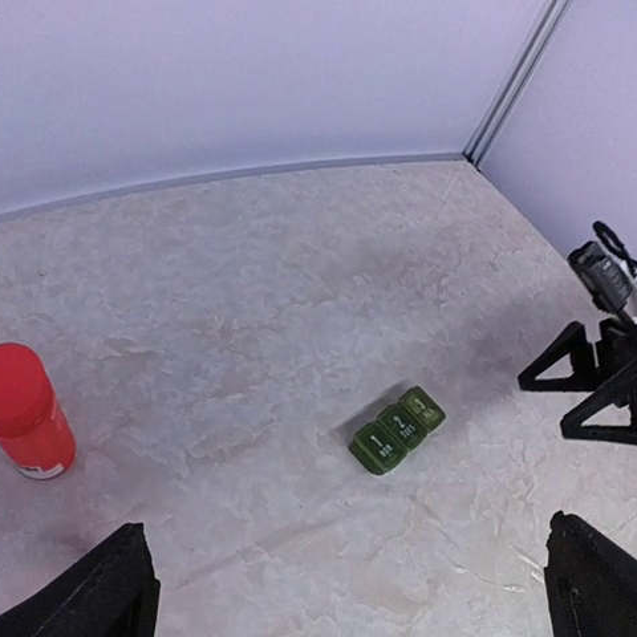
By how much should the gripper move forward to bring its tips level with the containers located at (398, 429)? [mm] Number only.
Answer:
242
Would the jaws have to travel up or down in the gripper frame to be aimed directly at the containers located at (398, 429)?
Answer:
down
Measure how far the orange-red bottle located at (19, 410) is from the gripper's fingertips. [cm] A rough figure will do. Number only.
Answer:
22
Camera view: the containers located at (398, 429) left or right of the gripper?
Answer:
right
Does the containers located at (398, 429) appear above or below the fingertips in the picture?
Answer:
above
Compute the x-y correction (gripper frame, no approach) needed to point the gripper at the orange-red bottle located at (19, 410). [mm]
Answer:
180 left, 52 down
